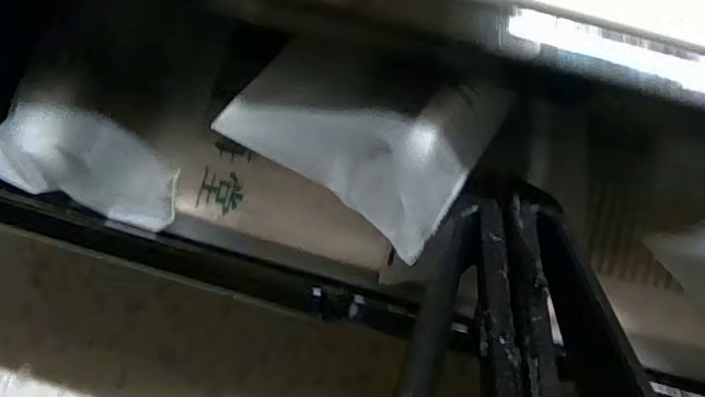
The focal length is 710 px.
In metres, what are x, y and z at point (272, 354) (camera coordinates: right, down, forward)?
(-0.017, 0.035, 0.160)

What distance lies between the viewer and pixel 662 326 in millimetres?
125

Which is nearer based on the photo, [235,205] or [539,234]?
[539,234]

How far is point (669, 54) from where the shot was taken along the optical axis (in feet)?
0.29

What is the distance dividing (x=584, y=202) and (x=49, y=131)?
4.12 inches

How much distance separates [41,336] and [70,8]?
7.2 centimetres

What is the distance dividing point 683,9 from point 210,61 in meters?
0.09

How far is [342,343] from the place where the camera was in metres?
0.16

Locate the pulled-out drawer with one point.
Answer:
[104, 224]

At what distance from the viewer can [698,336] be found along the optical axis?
0.12m

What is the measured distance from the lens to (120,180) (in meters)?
0.15

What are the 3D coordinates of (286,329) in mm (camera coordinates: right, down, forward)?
(-14, 29, 161)

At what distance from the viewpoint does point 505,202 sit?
0.12 meters

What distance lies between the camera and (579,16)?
0.09 meters

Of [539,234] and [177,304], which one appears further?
[177,304]

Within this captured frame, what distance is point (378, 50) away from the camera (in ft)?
0.39

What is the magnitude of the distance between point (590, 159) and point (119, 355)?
0.363ft
